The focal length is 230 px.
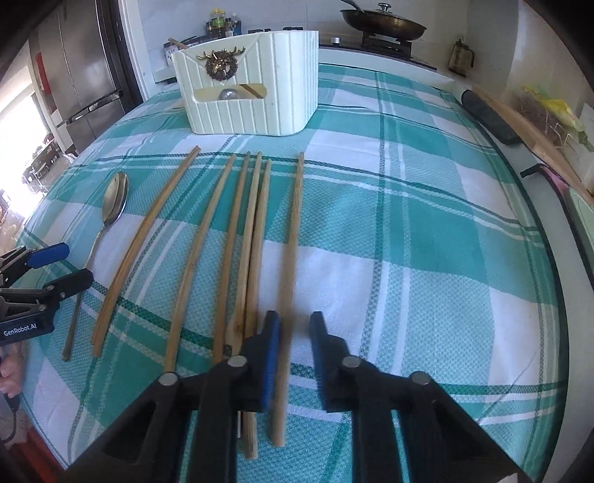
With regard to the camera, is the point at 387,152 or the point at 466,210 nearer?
the point at 466,210

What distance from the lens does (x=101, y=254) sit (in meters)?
0.160

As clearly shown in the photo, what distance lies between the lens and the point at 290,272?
14.4 centimetres

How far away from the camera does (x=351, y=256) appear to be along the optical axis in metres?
0.150

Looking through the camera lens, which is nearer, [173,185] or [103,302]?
[103,302]

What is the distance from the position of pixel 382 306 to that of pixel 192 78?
29.4 centimetres

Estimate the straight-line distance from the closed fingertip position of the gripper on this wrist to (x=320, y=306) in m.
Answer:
0.017

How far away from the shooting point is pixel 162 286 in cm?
14.0

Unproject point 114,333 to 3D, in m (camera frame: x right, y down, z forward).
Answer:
(-0.128, 0.055, 0.120)

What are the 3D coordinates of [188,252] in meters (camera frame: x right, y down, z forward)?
(-0.077, -0.004, 0.155)

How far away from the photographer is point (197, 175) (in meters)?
0.205

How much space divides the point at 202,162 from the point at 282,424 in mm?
242

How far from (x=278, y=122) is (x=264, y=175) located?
0.266ft

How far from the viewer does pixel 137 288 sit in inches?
5.49

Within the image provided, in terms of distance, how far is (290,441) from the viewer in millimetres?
91

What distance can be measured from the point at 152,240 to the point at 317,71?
0.281 meters

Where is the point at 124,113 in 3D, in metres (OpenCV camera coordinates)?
(-0.751, -0.638, 0.652)

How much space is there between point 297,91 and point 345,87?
0.792ft

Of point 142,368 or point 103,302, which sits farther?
point 103,302

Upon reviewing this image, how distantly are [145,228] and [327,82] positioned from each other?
0.440m

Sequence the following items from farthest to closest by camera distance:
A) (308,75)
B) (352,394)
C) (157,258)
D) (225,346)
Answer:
1. (308,75)
2. (157,258)
3. (225,346)
4. (352,394)

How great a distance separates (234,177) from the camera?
7.81 inches

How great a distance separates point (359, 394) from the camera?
6.1 centimetres

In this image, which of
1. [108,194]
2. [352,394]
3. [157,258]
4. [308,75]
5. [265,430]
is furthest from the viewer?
[308,75]

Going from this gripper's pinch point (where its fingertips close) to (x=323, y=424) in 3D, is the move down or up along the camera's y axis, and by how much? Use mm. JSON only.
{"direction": "down", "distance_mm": 52}

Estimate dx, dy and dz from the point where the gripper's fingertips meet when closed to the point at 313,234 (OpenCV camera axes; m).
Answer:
(0.013, -0.053, 0.031)

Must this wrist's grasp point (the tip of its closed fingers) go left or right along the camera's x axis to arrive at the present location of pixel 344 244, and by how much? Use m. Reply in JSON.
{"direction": "right", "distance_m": 0.034}
